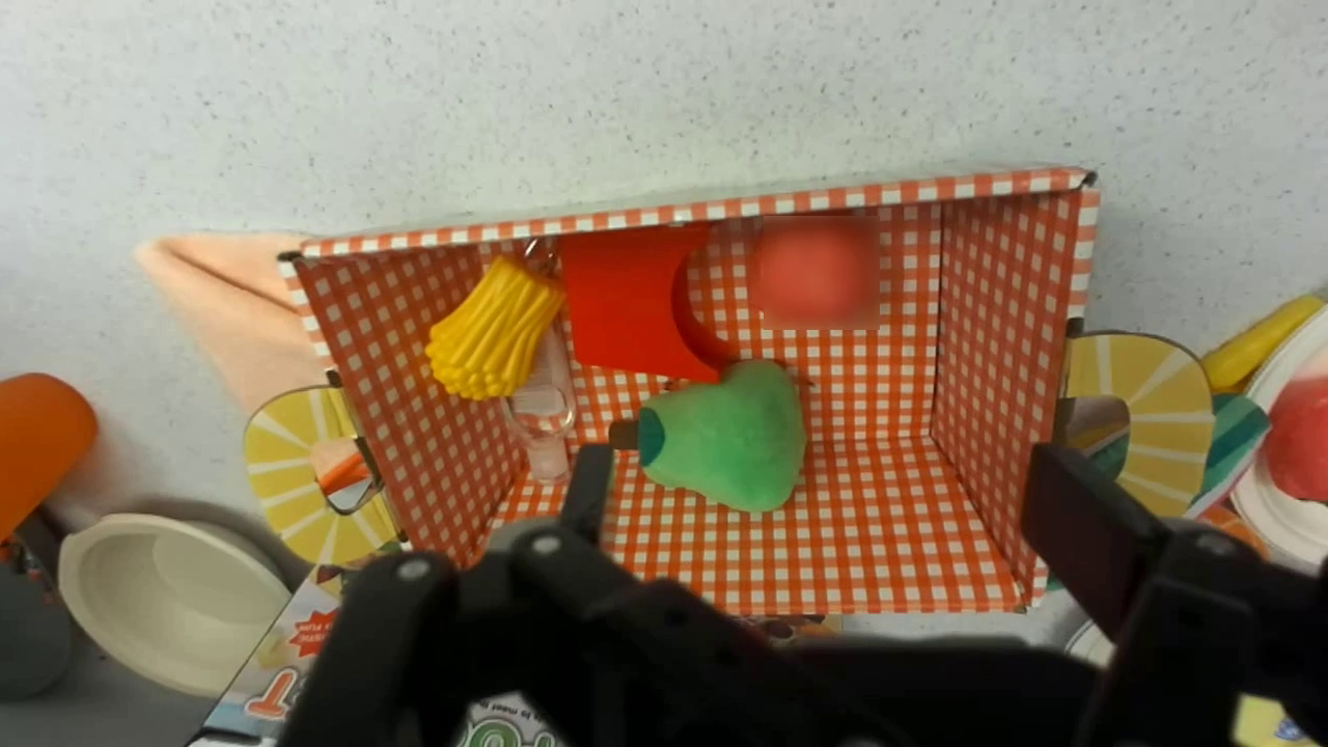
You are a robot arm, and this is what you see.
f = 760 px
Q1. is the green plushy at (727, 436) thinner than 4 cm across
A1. No

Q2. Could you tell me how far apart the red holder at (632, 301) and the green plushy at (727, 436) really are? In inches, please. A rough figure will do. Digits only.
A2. 3

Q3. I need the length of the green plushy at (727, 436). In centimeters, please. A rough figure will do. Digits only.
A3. 8

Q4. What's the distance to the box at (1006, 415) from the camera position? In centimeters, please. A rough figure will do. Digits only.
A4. 30

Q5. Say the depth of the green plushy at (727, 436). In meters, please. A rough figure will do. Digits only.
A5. 0.33

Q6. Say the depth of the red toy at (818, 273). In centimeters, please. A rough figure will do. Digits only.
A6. 29

